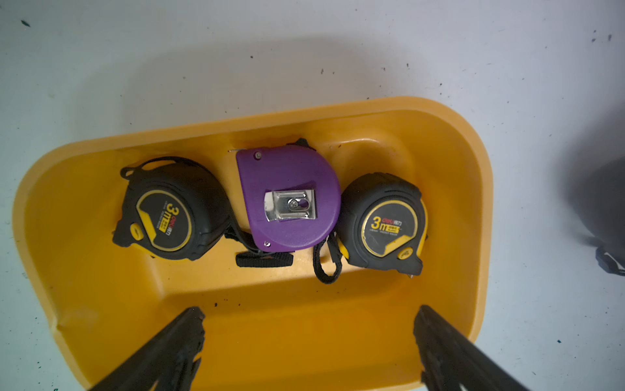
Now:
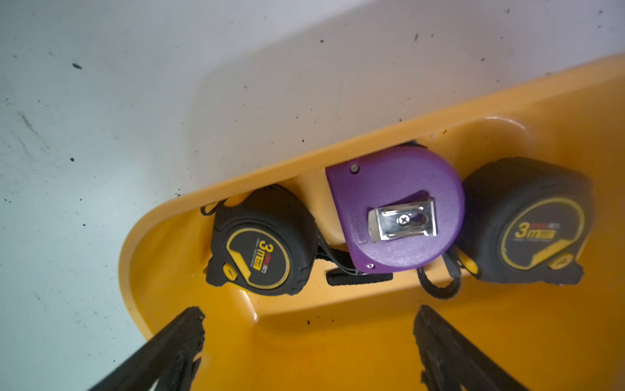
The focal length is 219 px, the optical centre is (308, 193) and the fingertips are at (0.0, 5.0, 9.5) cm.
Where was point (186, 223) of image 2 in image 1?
[109, 194]
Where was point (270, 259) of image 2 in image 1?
[175, 222]
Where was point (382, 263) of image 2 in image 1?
[275, 241]
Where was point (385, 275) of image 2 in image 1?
[285, 260]
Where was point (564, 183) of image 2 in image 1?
[402, 190]
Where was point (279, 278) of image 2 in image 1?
[181, 241]
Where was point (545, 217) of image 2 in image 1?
[391, 214]
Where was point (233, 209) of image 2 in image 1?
[148, 172]
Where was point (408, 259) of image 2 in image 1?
[296, 239]
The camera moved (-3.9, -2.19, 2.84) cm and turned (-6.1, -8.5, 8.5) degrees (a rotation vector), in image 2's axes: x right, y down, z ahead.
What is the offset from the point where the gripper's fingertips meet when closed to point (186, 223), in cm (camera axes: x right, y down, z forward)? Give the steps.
In image 1: (109, 194)
Lens distortion: small, but non-square pixels can throw off triangulation
Depth ≈ 13.2 cm
Right of the camera = (x − centre x) × depth / focal length = (186 − 308) × 13.2 / 219 = -7.4 cm
Down from the camera = (y − centre y) × depth / focal length = (223 − 193) × 13.2 / 219 = 1.8 cm
Offset = (right, down, depth) − fingertips = (-7.4, 1.8, 13.2) − (0.0, 5.0, 9.5) = (-7.4, -3.2, 3.7) cm
Is that point where the fingertips would close? no
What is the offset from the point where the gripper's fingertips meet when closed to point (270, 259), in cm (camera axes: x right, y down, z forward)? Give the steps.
In image 1: (175, 222)
Lens distortion: small
Corrected for the turn = (175, 222) rotated by (6.1, 8.5, -8.5) degrees = (221, 213)
Disparity in x = 221 − 270 = -49 px
Pixels from centre = 221 − 308 = -87 px
Depth = (focal length × move right − pixels from centre × move ahead) / disparity = (219 × (-3.9) − (-87) × 2.84) / (-49) = (-854.1 − (-247.08)) / (-49) = -607.02 / (-49) = 12.4 cm
Right of the camera ≈ -2.1 cm
Down from the camera ≈ 3.5 cm
Offset = (right, down, depth) − fingertips = (-2.1, 3.5, 12.4) − (0.0, 5.0, 9.5) = (-2.1, -1.5, 2.9) cm
Is that point where the fingertips would close? no
